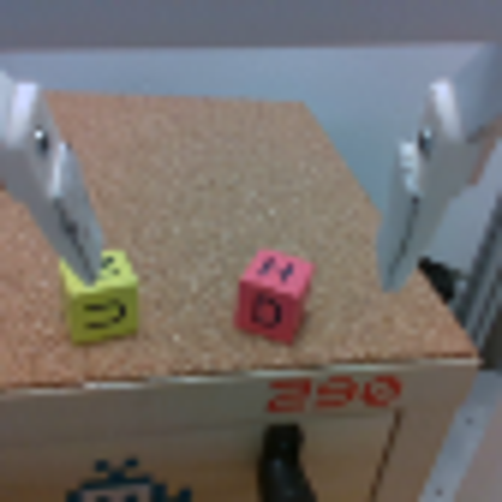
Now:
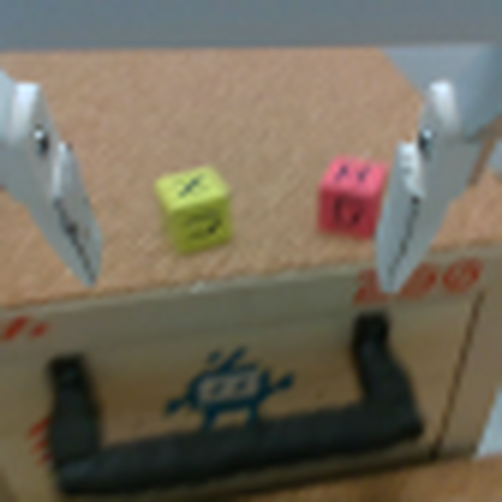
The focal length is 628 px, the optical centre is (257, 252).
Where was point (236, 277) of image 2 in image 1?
[137, 377]
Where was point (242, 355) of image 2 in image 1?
[134, 465]
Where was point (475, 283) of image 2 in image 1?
[396, 399]
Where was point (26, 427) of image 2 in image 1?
out of view
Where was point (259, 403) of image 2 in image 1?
out of view
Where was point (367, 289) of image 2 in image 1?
[282, 398]
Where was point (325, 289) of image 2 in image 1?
[236, 396]
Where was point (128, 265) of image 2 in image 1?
[12, 353]
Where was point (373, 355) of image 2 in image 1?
[282, 474]
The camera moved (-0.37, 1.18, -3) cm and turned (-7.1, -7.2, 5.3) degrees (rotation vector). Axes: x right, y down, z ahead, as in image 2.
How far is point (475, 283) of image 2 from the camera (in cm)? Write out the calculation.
Match in image 1: (396, 399)
Lens distortion: small
Without the rotation = (396, 399) rotated by (7.1, 7.2, -5.3) degrees = (488, 306)
Parallax in y = 306 - 283 = 23 px
Pixels from centre = 306 - 252 = 54 px
Depth = (focal length × move down - pixels from centre × move ahead) / parallax = (628 × 1.18 - 54 × (-3)) / 23 = (741.04 - (-162)) / 23 = 903.04 / 23 = 39.3 cm
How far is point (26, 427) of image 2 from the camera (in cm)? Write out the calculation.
Match in image 1: out of view, so can't triangulate
Depth ≈ 40.9 cm
